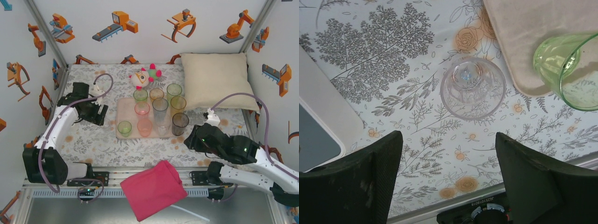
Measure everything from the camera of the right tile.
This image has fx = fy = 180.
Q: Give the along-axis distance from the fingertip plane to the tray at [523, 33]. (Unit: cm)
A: approximately 13cm
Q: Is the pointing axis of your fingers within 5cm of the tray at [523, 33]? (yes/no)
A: no
